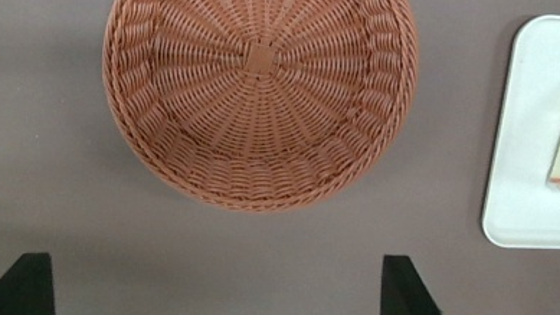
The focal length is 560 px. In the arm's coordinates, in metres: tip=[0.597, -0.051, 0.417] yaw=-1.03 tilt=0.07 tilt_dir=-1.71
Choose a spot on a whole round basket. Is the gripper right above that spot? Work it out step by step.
Whole round basket: at (261, 52)
Spot straight below the gripper: (227, 54)
Error right in the picture ≈ 0.033 m
Error up in the picture ≈ 0.001 m
Picture right, in the arm's axes = (cos(yaw), sin(yaw)) = (cos(-1.03), sin(-1.03)) = (0.515, -0.857)
Picture up, in the arm's axes = (-sin(yaw), cos(yaw)) = (0.857, 0.515)
Move = error right × picture right + error up × picture up = 0.033 × (0.515, -0.857) + 0.001 × (0.857, 0.515) = (0.018, -0.028) m
Target = tip + move = (0.597, -0.051) + (0.018, -0.028) = (0.615, -0.079) m
Length of the move = √(0.018² + (-0.028)²) = 0.033 m
Lined up (within 0.02 m)? 0.033 ≥ 0.02, so no
